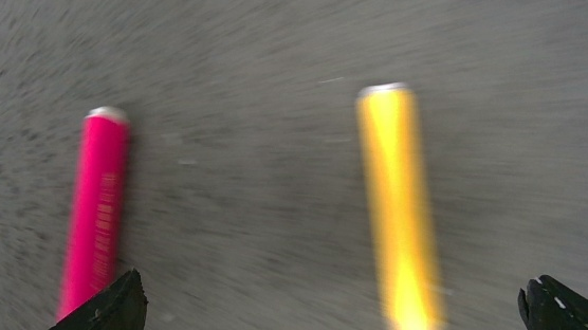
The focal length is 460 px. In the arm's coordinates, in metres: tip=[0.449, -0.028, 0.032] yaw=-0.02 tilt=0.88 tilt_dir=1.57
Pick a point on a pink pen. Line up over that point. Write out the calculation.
Pink pen: at (90, 261)
Going straight down, the gripper lands at: (313, 315)
Offset right in the image ≈ -0.086 m
Offset up in the image ≈ 0.017 m
Image right, in the arm's axes = (cos(yaw), sin(yaw)) = (cos(-0.02), sin(-0.02)) = (1.000, -0.020)
Image up, in the arm's axes = (-sin(yaw), cos(yaw)) = (0.020, 1.000)
Move = offset right × image right + offset up × image up = -0.086 × (1.000, -0.020) + 0.017 × (0.020, 1.000) = (-0.086, 0.019) m
New position = tip + move = (0.449, -0.028) + (-0.086, 0.019) = (0.363, -0.009) m
Distance to move = √((-0.086)² + 0.019²) = 0.088 m
Lined up already (within 0.02 m)? 0.088 ≥ 0.02, so no
